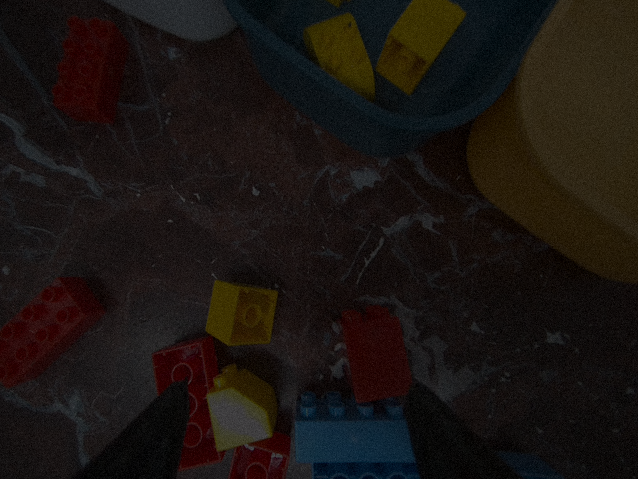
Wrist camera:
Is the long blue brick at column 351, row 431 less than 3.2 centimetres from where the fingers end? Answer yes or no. No.
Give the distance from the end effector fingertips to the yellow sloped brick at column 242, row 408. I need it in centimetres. The distance separating the yellow sloped brick at column 242, row 408 from the fingertips is 7.1 centimetres.
